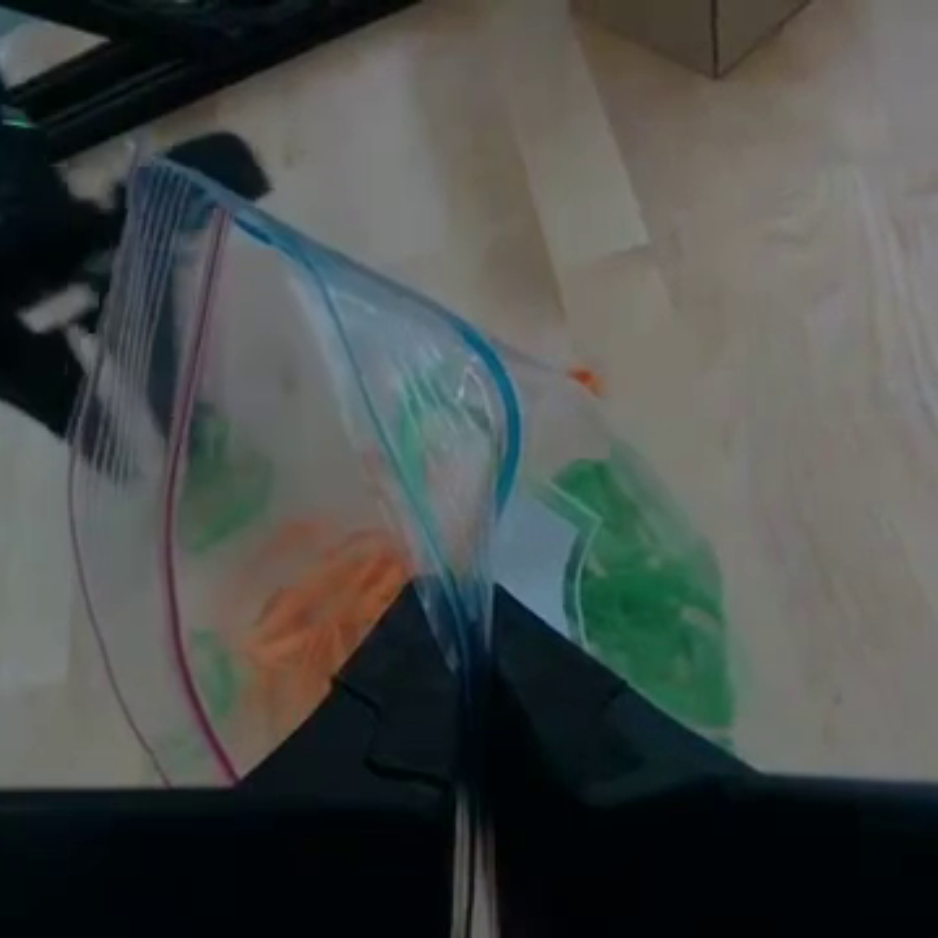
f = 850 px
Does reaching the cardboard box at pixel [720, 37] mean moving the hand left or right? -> Right.
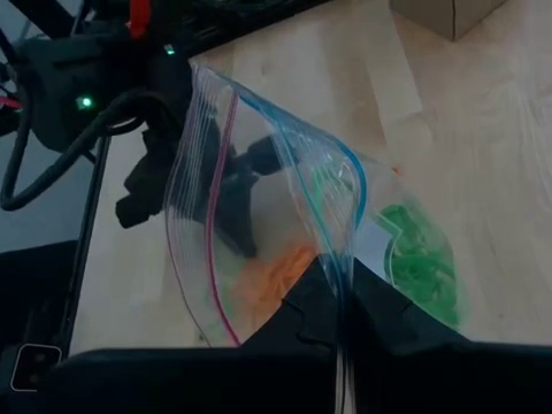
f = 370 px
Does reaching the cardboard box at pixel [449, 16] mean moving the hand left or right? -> Right.
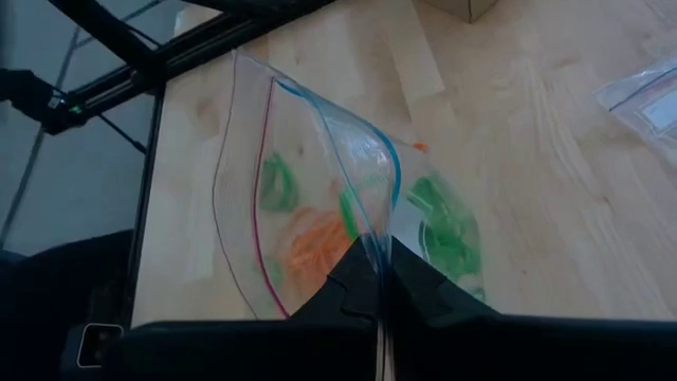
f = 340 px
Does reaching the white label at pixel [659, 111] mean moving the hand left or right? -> Right.
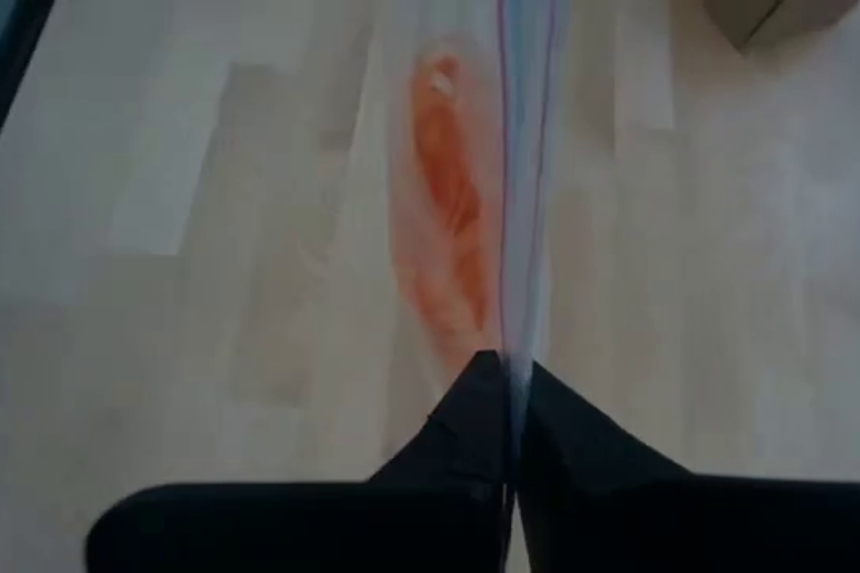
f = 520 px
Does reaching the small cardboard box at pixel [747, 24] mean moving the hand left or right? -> Right.
